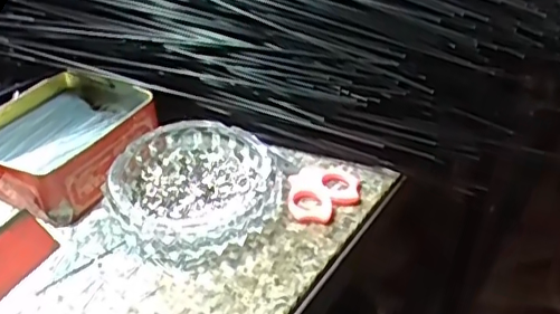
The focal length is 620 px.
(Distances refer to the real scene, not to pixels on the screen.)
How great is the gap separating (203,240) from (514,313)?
1077 millimetres

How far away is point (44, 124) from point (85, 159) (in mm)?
80

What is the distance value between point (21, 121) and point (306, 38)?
0.238 metres

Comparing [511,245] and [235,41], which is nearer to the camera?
[235,41]

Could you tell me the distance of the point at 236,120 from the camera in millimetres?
510

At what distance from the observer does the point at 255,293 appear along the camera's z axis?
401 mm

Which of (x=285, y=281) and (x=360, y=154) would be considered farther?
(x=360, y=154)

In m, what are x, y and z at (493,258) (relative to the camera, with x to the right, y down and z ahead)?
(0.438, 0.209, 1.265)

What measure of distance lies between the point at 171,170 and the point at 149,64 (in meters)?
0.092

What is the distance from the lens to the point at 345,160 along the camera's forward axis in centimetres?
49.7

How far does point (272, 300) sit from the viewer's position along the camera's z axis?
39.6 cm

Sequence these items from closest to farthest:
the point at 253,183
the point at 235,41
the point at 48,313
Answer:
the point at 48,313 < the point at 253,183 < the point at 235,41

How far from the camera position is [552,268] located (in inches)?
48.73

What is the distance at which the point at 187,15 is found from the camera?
51.2 centimetres

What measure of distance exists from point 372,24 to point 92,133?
0.242 metres

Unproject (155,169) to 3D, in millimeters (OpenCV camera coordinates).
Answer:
(-96, 10, 481)

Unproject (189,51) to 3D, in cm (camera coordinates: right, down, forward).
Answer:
(-7.3, -8.4, 50.2)

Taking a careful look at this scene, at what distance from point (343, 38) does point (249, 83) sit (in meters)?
0.082

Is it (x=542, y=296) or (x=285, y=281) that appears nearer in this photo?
(x=285, y=281)

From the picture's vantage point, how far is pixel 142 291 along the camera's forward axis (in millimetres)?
405

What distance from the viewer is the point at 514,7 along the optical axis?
504mm

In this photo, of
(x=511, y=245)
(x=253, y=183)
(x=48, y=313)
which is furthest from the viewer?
(x=511, y=245)

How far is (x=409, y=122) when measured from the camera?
0.497m
